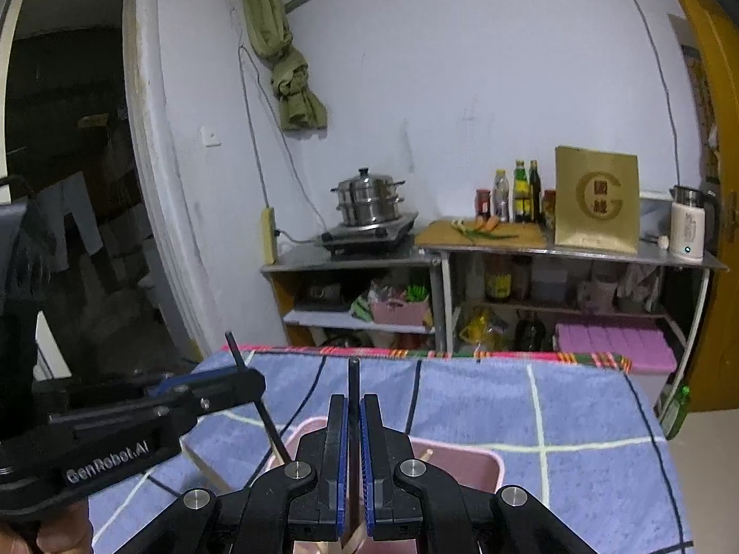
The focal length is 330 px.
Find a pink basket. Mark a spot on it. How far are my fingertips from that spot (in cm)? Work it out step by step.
Where the fingertips would meet: pixel (352, 413), depth ≈ 12.9 cm
Pink basket: pixel (400, 313), depth ≈ 118.5 cm
Forward = object depth − fingertip depth = 118.5 − 12.9 = 105.6 cm
Right of the fingertips ≈ 18.3 cm
Down from the fingertips ≈ -7.4 cm
Distance = √(forward² + right² + down²) = √(105.6² + 18.3² + (-7.4)²) = 107.4 cm
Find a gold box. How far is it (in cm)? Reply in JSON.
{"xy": [597, 201], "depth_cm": 70.2}
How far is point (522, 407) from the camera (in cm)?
36.9
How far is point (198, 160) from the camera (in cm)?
98.6
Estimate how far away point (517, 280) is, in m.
1.235
